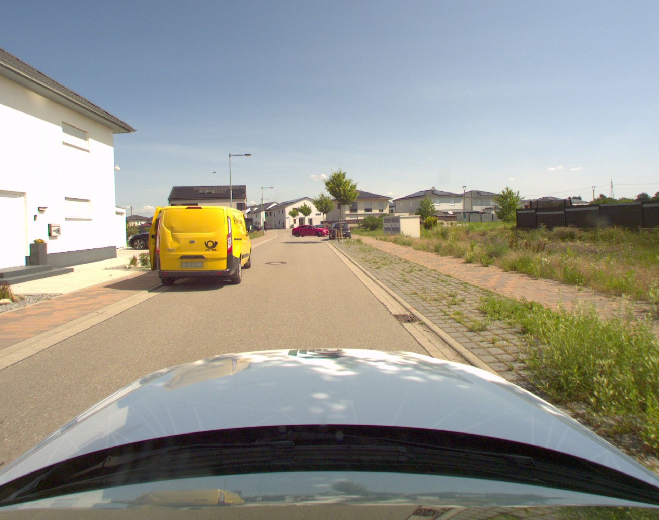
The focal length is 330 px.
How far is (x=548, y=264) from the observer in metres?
8.90

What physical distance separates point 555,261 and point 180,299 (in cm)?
909

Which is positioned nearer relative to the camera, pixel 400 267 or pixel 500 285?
pixel 500 285

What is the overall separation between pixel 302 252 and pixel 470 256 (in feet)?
28.8

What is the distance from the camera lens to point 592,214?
26444mm

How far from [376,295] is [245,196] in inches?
2251

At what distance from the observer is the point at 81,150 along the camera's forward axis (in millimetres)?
11731

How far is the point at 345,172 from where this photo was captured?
2555 centimetres

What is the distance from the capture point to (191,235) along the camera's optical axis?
7.56m

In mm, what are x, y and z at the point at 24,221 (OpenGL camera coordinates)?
(-9292, 1156, -9490)

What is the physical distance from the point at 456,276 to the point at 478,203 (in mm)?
74601

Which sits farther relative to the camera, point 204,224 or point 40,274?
point 40,274

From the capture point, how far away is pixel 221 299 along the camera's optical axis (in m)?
6.84

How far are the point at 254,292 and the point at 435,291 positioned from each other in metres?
3.93

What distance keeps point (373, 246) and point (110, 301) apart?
1440 cm

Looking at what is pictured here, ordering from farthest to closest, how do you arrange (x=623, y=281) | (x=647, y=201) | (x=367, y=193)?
(x=367, y=193)
(x=647, y=201)
(x=623, y=281)

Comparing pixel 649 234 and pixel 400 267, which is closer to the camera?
pixel 400 267

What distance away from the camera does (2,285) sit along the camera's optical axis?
7.77 m

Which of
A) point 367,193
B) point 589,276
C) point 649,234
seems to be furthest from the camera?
point 367,193

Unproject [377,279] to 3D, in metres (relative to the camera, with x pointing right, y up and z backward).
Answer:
(1.24, -0.49, -8.85)

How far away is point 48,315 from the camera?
559 cm

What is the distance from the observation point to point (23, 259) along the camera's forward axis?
31.4 ft

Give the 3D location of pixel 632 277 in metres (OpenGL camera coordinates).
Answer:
(5.81, -0.30, -6.82)
